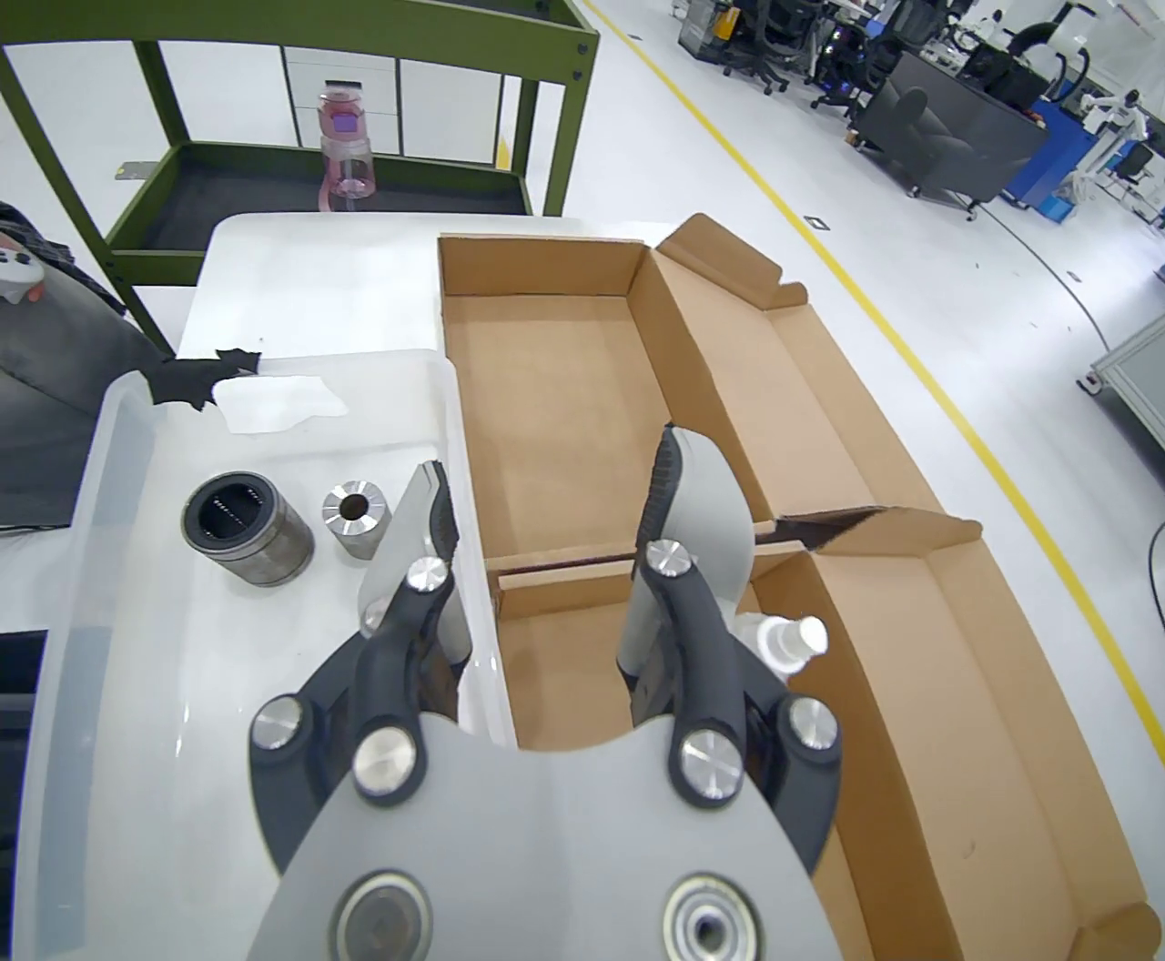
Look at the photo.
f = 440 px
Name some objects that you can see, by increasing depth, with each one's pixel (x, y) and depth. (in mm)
white plastic bottle: [785, 646]; 199 mm
translucent plastic bin: [140, 837]; 214 mm
cardboard box: [977, 820]; 247 mm
small metal cylinder: [240, 521]; 285 mm
small metal cylinder: [358, 514]; 291 mm
pink water bottle: [346, 148]; 652 mm
green metal cart: [162, 238]; 678 mm
gray desk: [946, 133]; 2378 mm
black office chair: [913, 24]; 2582 mm
black office chair: [782, 31]; 2992 mm

